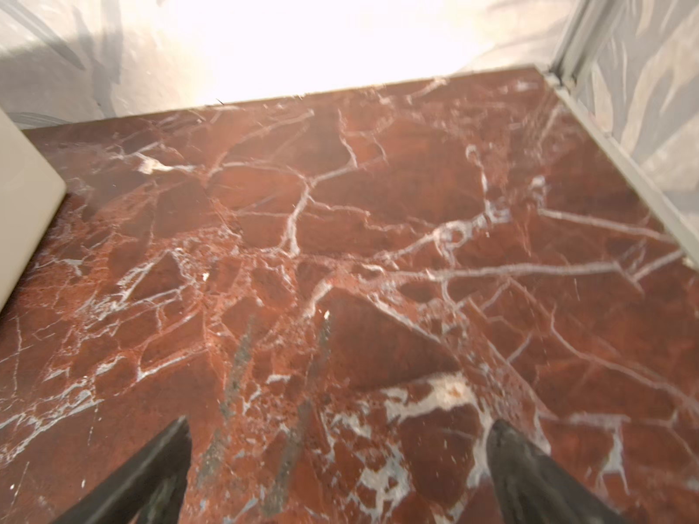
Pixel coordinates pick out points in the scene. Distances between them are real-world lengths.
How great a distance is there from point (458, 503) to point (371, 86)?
0.38 metres

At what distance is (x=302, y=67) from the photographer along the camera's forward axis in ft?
1.24

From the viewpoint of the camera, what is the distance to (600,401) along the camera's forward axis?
0.549 ft

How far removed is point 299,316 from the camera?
0.664 ft

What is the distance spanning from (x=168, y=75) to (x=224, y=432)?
0.41m

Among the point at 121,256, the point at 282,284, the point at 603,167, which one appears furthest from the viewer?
the point at 603,167

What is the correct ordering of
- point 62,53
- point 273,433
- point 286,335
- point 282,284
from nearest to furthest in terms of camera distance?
point 273,433
point 286,335
point 282,284
point 62,53

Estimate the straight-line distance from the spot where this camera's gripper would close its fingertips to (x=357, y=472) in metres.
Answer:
0.08

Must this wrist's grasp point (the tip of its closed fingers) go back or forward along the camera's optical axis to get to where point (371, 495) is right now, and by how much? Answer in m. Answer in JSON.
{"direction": "forward", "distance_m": 0.055}

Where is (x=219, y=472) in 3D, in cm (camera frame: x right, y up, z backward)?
(-7.1, -10.7, -15.6)

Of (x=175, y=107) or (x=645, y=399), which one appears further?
(x=175, y=107)

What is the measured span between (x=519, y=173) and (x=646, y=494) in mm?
210

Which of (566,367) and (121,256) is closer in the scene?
(566,367)

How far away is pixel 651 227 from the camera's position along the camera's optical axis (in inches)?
8.91

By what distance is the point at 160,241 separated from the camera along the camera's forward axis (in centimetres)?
24.4

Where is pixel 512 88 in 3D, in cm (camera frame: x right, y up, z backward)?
(17.7, 17.7, -33.3)

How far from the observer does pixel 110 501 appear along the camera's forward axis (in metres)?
0.06

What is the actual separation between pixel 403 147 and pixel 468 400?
21.6cm

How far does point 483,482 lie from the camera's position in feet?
0.49

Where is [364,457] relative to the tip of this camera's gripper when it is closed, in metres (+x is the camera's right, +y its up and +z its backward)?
(0.013, -0.047, -0.064)

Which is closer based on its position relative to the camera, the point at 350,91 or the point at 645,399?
the point at 645,399

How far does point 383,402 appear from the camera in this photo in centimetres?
17.2

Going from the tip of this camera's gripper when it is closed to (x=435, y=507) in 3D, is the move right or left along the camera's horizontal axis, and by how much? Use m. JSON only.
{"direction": "right", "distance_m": 0.048}

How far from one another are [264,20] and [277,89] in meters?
0.07

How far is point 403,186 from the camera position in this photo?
26.4 centimetres

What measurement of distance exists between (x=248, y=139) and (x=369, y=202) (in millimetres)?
160

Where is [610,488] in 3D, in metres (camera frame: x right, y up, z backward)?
(0.124, -0.101, -0.147)
